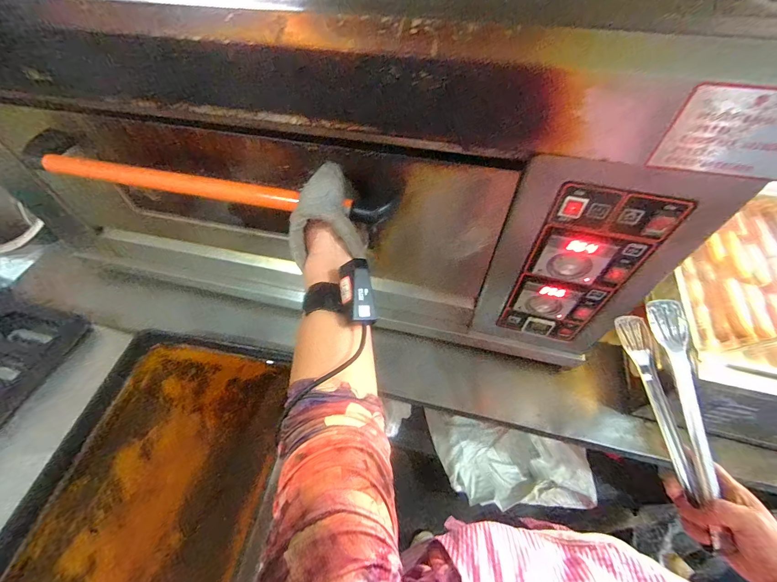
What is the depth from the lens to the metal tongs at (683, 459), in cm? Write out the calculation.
Edge pixels: (645, 308), (720, 498)
Actual size across the view ≈ 26.4 cm
Apparent size = √((720 − 645)² + (498 − 308)²) = 204 px
Focal length ≈ 340 px
Depth = focal length × actual size / apparent size = 340 × 26.4 / 204 = 44.0 cm
